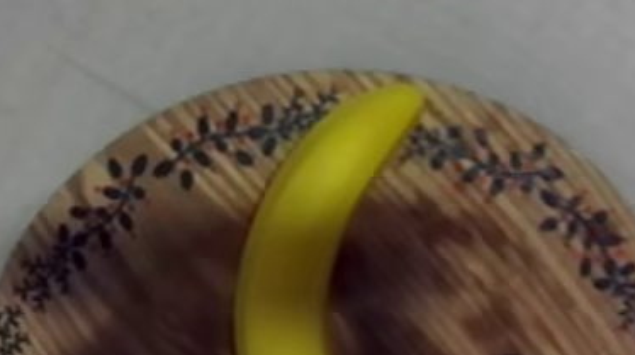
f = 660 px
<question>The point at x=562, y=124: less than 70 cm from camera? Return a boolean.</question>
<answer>True</answer>
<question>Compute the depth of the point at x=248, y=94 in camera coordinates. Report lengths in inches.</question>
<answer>11 in</answer>
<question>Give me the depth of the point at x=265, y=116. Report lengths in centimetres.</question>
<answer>28 cm</answer>
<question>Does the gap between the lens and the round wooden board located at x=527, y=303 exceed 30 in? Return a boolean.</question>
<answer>False</answer>
